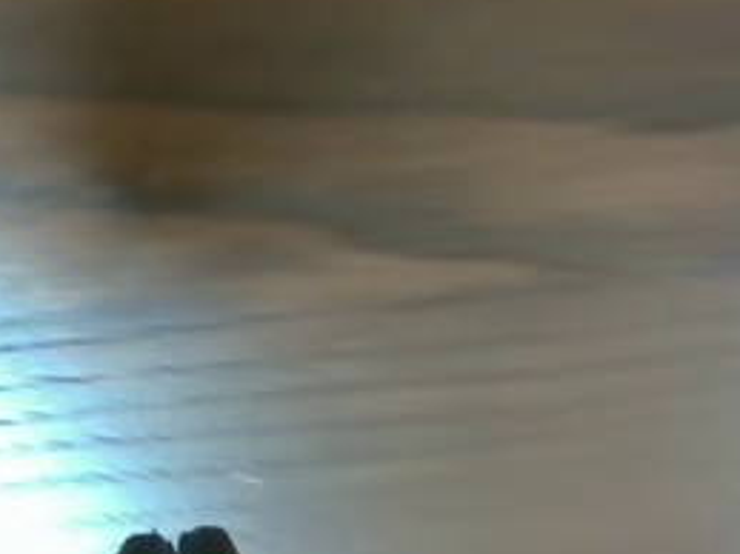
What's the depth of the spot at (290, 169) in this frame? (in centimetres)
12.9 centimetres
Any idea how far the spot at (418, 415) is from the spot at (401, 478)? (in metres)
0.011 metres
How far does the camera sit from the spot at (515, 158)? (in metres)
0.137 metres
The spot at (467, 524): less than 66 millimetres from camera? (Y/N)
N
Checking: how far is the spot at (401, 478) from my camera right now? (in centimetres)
14.7 centimetres
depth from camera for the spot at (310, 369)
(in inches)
5.4 inches
